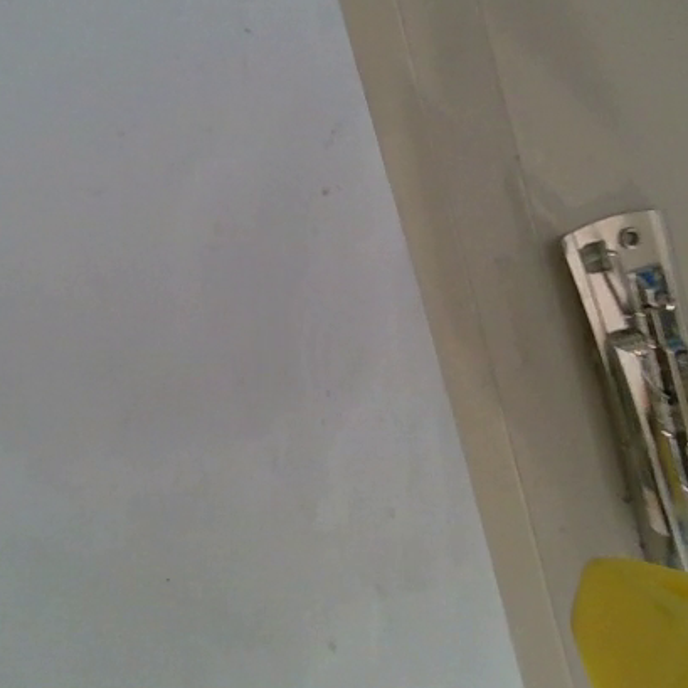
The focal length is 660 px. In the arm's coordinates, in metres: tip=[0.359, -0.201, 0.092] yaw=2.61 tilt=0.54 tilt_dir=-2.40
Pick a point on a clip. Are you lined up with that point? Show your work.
Clip: pixel (656, 391)
Where the gripper would land: (219, 509)
Error right in the image ≈ 0.119 m
Error up in the image ≈ 0.027 m
Image right, in the arm's axes = (cos(yaw), sin(yaw)) = (cos(2.61), sin(2.61)) = (-0.862, 0.507)
Image up, in the arm's axes = (-sin(yaw), cos(yaw)) = (-0.507, -0.862)
Move = error right × image right + error up × image up = 0.119 × (-0.862, 0.507) + 0.027 × (-0.507, -0.862) = (-0.116, 0.037) m
New position = tip + move = (0.359, -0.201) + (-0.116, 0.037) = (0.243, -0.164) m
Length of the move = √((-0.116)² + 0.037²) = 0.122 m
Lined up (within 0.02 m)? 0.122 ≥ 0.02, so no
